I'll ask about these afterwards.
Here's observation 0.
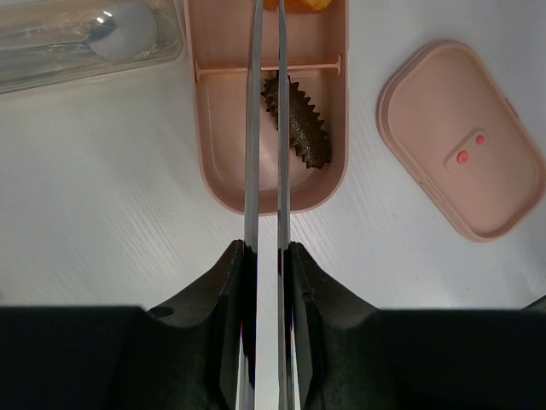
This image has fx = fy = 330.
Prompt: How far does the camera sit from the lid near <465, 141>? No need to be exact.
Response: 286mm.

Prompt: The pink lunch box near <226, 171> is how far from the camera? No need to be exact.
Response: 254mm.

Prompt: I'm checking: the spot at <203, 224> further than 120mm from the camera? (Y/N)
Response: Y.

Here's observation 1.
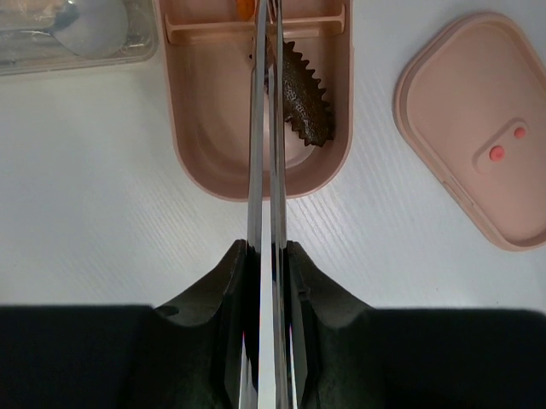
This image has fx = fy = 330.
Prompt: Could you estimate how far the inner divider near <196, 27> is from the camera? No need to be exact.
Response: 184mm.

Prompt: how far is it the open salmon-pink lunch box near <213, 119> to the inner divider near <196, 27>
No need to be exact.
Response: 55mm.

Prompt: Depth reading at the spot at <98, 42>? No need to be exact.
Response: 189mm.

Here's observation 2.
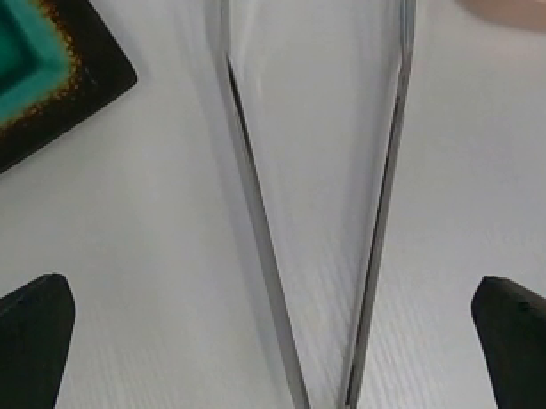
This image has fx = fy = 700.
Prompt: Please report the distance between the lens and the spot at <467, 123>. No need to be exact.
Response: 401mm.

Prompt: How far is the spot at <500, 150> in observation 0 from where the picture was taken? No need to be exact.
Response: 294mm.

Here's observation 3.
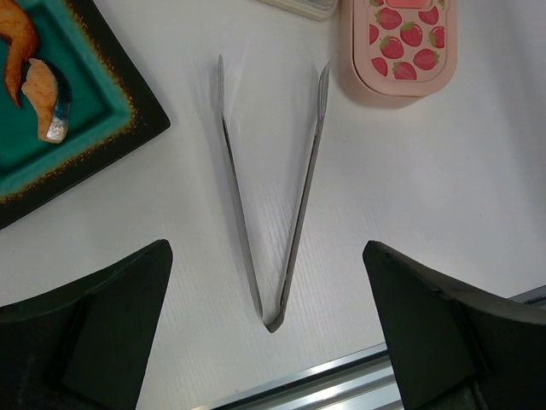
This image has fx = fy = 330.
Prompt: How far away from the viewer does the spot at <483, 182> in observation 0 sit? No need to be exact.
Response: 299mm.

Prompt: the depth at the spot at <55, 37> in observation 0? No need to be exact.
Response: 211mm.

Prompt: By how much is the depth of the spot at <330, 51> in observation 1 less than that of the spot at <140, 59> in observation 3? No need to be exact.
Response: 131mm.

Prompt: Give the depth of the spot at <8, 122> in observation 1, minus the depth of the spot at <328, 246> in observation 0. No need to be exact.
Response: -82mm.

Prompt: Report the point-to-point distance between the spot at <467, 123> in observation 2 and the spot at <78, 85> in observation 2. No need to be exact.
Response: 219mm.

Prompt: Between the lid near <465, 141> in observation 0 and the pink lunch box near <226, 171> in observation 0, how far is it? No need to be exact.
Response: 207mm.

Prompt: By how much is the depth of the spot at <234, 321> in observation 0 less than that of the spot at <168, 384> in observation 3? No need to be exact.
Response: 245mm.

